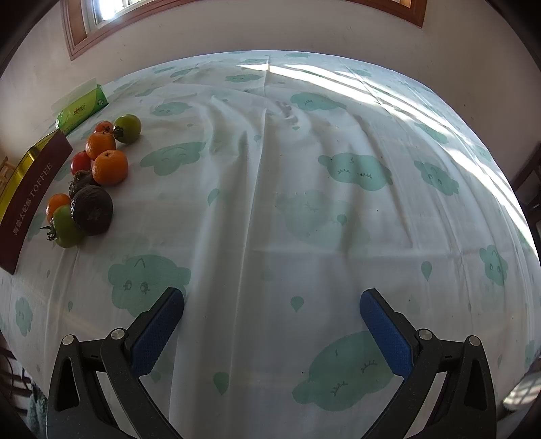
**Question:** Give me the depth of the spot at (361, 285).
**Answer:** 11.4 cm

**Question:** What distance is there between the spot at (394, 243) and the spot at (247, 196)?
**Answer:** 11.0 cm

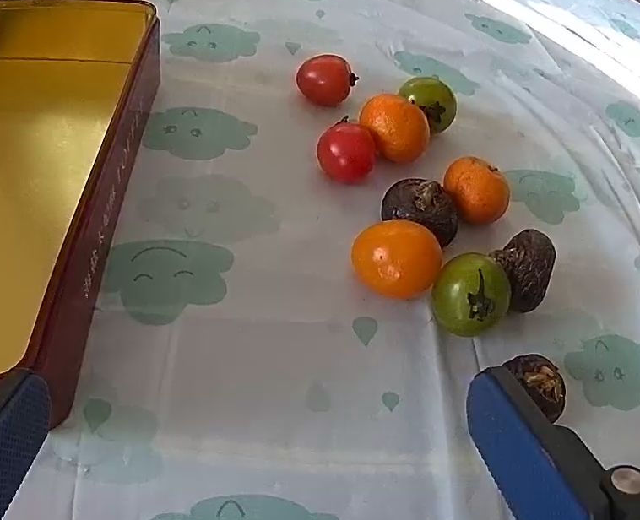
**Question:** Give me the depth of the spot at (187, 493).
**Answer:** 17.2 cm

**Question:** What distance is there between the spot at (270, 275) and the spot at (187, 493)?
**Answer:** 10.3 cm

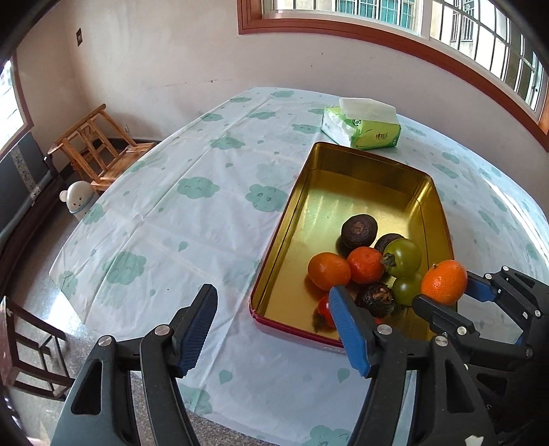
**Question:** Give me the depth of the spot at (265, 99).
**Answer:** 50.5 cm

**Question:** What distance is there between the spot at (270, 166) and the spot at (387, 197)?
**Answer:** 17.8 cm

